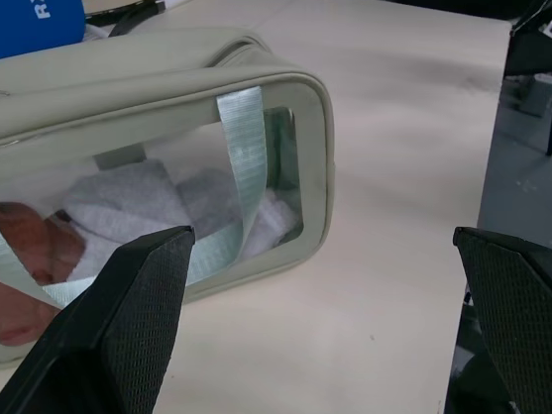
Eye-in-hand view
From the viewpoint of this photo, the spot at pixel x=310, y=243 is 29.5 cm away.
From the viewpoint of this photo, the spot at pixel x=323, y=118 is 23.9 cm away.
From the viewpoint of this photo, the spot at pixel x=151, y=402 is 7.3 cm away.
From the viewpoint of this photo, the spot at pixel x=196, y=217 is 28.0 cm away.
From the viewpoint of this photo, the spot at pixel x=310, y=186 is 26.7 cm away.
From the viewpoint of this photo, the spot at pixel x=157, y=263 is 7.9 cm away.
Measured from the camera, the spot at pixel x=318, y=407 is 22.5 cm away.
